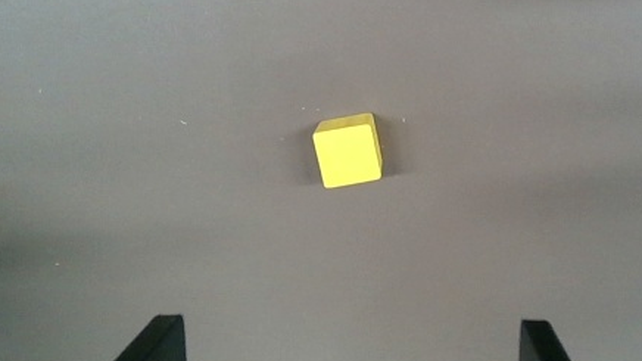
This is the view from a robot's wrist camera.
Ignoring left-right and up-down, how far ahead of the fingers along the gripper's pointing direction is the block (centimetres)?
About 31 cm.
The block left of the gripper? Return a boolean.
True
